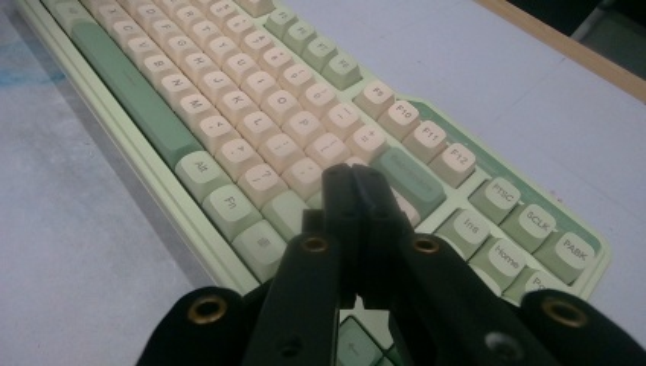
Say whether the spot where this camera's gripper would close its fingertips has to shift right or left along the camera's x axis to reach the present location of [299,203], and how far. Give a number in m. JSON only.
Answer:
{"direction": "left", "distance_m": 0.019}

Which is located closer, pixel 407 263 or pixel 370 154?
pixel 407 263

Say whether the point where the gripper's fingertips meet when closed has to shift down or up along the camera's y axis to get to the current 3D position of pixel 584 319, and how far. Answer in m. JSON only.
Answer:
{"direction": "down", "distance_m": 0.017}

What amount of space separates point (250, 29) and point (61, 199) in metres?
0.140

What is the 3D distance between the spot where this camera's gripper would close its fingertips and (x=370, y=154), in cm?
6.1

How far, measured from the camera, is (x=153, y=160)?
0.515 ft

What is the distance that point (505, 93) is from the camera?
0.899ft

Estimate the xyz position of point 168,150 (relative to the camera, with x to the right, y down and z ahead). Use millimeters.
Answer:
(-72, -15, 154)

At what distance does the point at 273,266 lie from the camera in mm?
132

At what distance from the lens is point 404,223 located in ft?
0.258

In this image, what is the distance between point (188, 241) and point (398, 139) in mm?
117

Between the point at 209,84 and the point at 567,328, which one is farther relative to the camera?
the point at 209,84

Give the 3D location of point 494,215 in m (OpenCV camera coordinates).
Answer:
(0.082, 0.016, 0.158)

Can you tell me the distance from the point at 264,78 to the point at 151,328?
13.4 centimetres

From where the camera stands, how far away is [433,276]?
6.3 cm

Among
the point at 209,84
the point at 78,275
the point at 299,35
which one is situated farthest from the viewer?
the point at 299,35

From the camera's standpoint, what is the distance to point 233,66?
189 millimetres

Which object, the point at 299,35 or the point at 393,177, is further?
the point at 299,35

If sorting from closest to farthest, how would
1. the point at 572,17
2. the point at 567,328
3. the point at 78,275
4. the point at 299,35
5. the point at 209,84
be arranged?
1. the point at 567,328
2. the point at 78,275
3. the point at 209,84
4. the point at 299,35
5. the point at 572,17

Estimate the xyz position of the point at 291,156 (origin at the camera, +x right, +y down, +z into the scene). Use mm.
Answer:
(-15, -13, 161)

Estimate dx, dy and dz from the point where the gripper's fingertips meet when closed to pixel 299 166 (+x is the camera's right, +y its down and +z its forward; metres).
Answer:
(-0.020, -0.014, 0.045)

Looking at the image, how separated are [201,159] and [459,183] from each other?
12.7cm

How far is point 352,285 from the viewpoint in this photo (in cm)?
8.1

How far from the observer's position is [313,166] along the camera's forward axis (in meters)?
0.159

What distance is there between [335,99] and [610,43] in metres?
1.570

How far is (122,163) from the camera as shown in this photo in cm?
17.7

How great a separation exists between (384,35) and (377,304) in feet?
0.883
